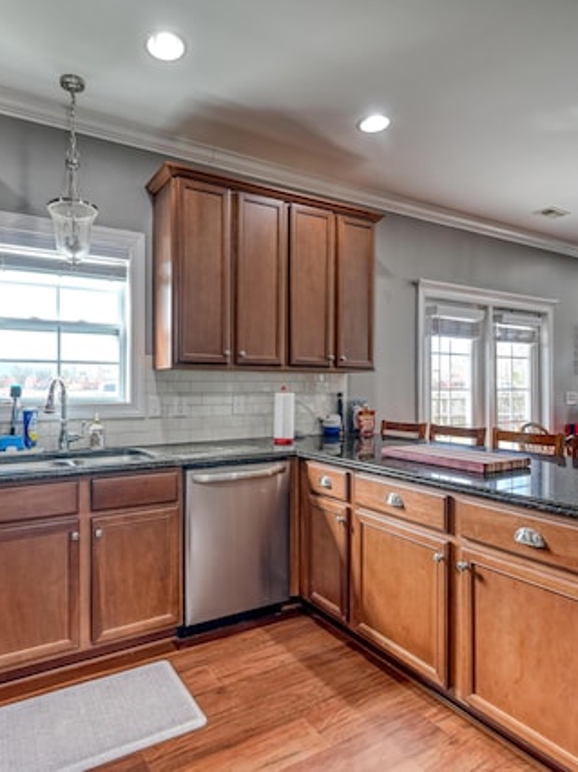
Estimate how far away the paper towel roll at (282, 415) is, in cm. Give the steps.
Edges: (284, 386), (283, 445)
Physical size ≈ 36.1 cm
Apparent size = √((284 − 283)² + (445 − 386)²) = 59 px
Focal length ≈ 510 px
Distance from the camera = focal length × physical size ÷ apparent size = 510 × 36.1 ÷ 59 = 312.1 cm
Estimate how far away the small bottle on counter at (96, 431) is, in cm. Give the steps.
Edges: (95, 413), (98, 449)
Physical size ≈ 19.7 cm
Apparent size = √((98 − 95)² + (449 − 413)²) = 36 px
Distance from the camera = focal length × physical size ÷ apparent size = 510 × 19.7 ÷ 36 = 279.1 cm
